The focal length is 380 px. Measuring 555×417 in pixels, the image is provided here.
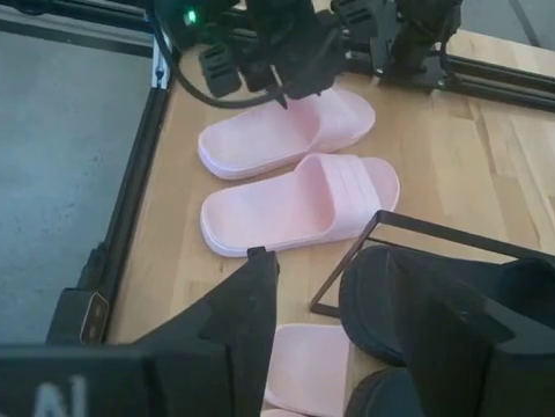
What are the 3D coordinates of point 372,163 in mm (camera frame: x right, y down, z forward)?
(124, -58, 476)

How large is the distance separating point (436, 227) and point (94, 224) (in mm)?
1226

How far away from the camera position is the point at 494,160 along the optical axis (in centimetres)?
55.7

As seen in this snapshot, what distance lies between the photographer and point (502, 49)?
28.07 inches

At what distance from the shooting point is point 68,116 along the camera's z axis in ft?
4.774

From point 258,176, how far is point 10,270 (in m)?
1.049

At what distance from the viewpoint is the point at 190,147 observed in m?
0.478

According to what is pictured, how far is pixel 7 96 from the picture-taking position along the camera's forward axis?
1.453 metres

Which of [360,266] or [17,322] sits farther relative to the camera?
[17,322]

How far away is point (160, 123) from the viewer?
48.9cm

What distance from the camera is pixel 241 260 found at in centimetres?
41.5

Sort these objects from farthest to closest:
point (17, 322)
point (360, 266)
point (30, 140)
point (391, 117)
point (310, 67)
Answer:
point (30, 140)
point (17, 322)
point (391, 117)
point (310, 67)
point (360, 266)

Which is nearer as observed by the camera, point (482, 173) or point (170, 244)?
point (170, 244)

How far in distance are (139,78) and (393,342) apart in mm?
1649

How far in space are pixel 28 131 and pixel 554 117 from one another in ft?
5.227

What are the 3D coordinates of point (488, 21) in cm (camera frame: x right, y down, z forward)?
(134.5, -119.0, 227.2)

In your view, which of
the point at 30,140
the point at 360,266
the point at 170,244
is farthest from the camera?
the point at 30,140

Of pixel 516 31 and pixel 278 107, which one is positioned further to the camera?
pixel 516 31

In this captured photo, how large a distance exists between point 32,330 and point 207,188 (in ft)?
3.080

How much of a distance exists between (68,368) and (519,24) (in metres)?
3.045

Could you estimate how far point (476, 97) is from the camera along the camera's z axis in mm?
624

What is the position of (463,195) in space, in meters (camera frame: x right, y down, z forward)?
(0.264, -0.019, 0.514)

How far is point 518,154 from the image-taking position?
57.3 cm
